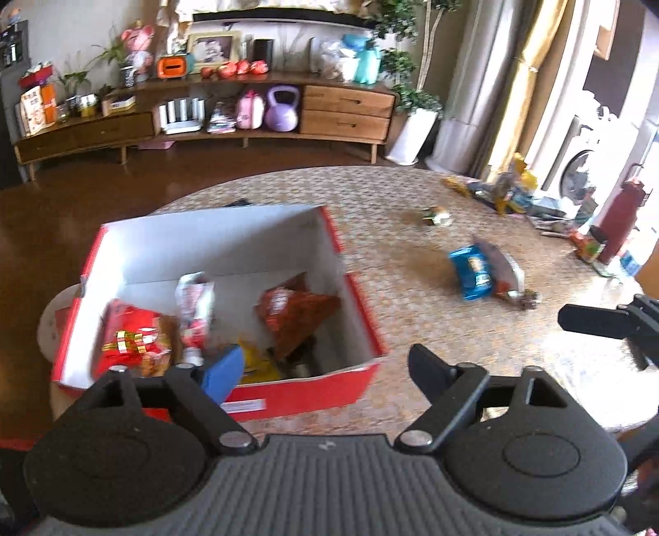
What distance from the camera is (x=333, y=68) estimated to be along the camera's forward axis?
1.394 meters

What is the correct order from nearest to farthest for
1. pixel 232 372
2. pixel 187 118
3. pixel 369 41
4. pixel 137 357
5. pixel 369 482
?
pixel 369 482 → pixel 232 372 → pixel 137 357 → pixel 369 41 → pixel 187 118

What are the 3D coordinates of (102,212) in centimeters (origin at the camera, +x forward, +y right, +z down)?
(123.2, -112.8, -31.5)

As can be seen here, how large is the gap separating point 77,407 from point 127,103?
6.313ft

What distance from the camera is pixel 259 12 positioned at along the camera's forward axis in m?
1.236

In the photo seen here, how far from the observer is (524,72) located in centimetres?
120.1

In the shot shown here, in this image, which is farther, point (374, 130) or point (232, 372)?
point (374, 130)

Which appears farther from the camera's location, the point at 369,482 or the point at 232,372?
the point at 232,372

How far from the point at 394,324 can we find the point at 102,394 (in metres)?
0.361

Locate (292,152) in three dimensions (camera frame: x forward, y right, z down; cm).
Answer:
(176.4, -20.6, -74.1)

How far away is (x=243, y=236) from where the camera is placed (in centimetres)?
37.2

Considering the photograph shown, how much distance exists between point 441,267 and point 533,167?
166.9 cm

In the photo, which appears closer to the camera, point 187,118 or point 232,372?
point 232,372

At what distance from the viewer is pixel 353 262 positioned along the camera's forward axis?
0.467 metres

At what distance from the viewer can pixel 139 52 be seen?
1.210m

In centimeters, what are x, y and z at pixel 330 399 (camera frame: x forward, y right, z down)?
(27.5, 0.5, 11.7)

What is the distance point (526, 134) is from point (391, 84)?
0.894 m

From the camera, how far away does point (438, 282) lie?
46.2 cm

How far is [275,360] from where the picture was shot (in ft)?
1.038

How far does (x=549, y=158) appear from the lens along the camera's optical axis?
148.7 centimetres

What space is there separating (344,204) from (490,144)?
154.9 cm

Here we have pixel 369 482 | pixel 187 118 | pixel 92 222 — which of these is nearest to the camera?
pixel 369 482

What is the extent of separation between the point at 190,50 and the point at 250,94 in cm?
55.4
